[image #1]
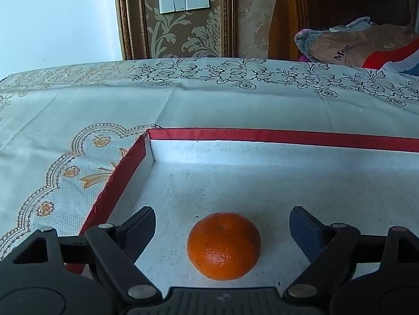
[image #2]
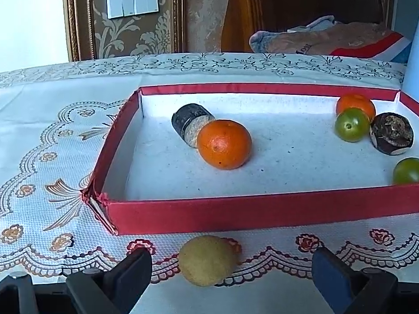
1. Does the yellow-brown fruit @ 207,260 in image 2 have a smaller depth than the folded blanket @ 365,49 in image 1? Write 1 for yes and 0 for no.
1
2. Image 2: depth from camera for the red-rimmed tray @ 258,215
approx. 20.6cm
